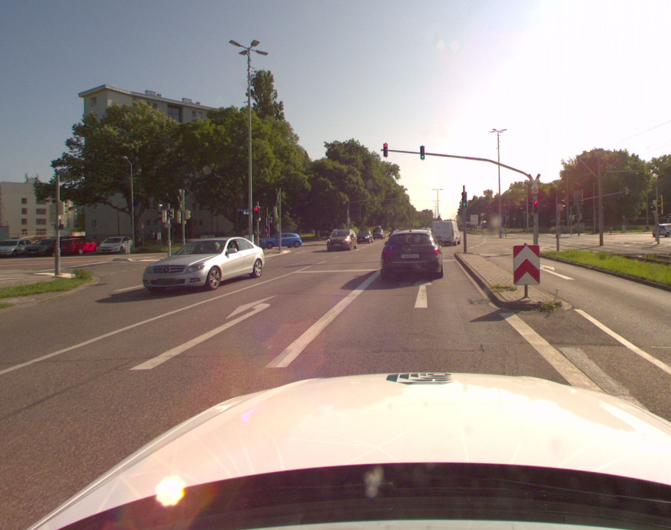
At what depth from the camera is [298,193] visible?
64674 mm

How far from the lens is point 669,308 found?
6.19m

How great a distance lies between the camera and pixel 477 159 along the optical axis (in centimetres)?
2280

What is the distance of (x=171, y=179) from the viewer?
52245 millimetres

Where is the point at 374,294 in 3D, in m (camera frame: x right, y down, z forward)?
(0.97, 0.66, 9.19)

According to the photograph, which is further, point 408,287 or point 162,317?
point 408,287

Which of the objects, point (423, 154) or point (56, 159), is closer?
point (423, 154)

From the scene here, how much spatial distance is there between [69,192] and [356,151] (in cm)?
3699

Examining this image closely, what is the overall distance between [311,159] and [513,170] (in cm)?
4068

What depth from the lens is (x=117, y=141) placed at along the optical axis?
49094 mm

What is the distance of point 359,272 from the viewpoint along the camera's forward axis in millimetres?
14020

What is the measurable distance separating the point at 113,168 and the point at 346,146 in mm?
31394

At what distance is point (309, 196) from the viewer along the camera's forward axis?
55585mm

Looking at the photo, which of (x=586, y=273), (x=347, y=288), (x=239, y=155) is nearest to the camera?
(x=347, y=288)

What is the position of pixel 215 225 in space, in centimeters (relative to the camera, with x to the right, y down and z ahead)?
(-2025, -722, 7517)

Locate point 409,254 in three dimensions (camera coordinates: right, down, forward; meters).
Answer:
(2.11, -0.27, 10.78)

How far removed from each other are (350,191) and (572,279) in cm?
4848

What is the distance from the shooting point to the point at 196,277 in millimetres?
11887

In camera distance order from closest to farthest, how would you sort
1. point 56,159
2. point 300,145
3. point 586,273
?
point 586,273, point 56,159, point 300,145

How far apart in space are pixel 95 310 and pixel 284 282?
452 centimetres

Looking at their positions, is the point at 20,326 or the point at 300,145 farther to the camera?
the point at 300,145

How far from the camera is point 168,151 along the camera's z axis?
5636 centimetres

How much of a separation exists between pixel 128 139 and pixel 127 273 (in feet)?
119
